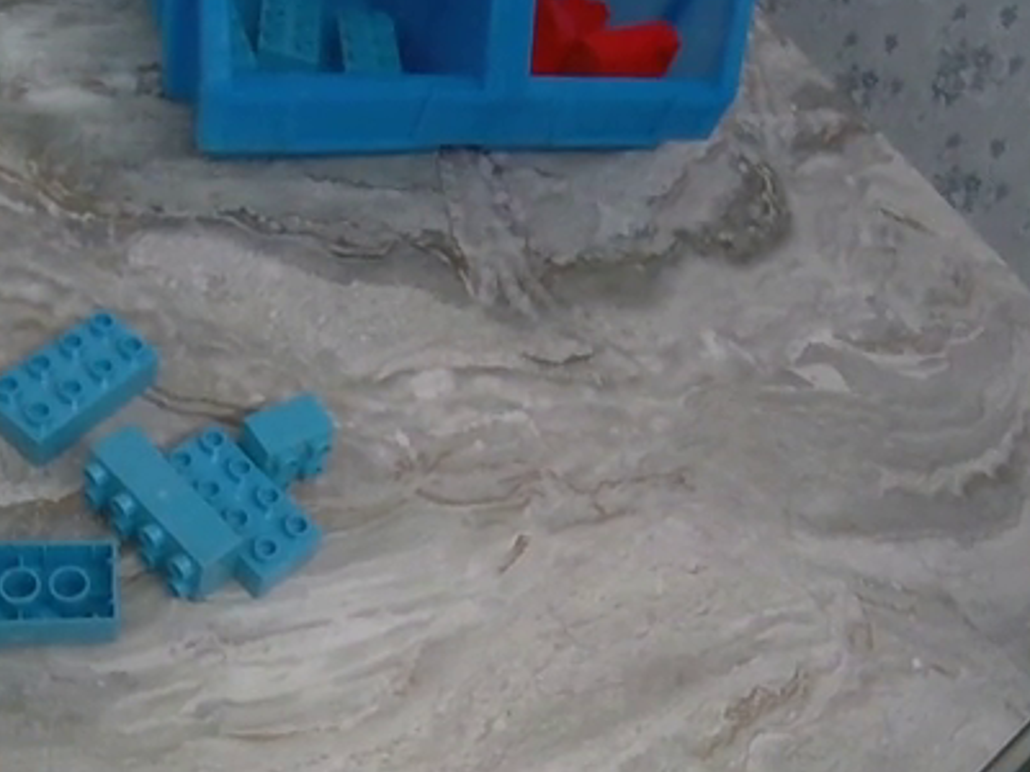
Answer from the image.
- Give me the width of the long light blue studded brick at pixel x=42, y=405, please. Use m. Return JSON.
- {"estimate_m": 0.034}
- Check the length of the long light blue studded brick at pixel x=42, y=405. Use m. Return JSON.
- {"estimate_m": 0.066}
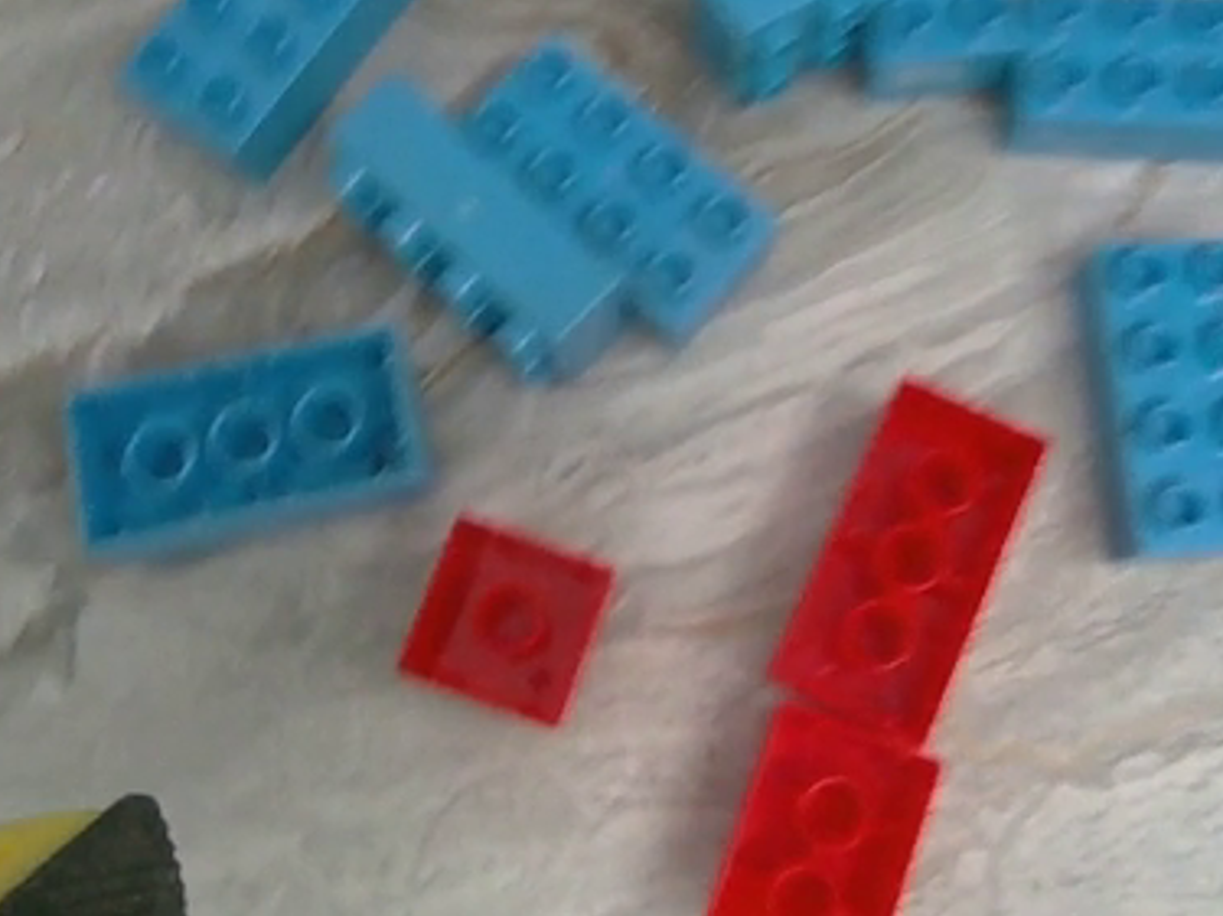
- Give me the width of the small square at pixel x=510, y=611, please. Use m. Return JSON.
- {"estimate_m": 0.031}
